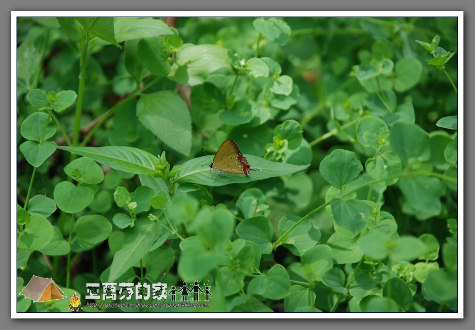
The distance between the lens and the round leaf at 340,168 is 23.6 cm.
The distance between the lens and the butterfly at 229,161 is 24.2 cm.
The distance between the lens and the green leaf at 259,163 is 23.7 cm.
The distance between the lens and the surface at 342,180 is 23.7 cm.
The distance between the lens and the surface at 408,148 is 22.3 cm.
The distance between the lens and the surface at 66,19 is 26.2 cm.
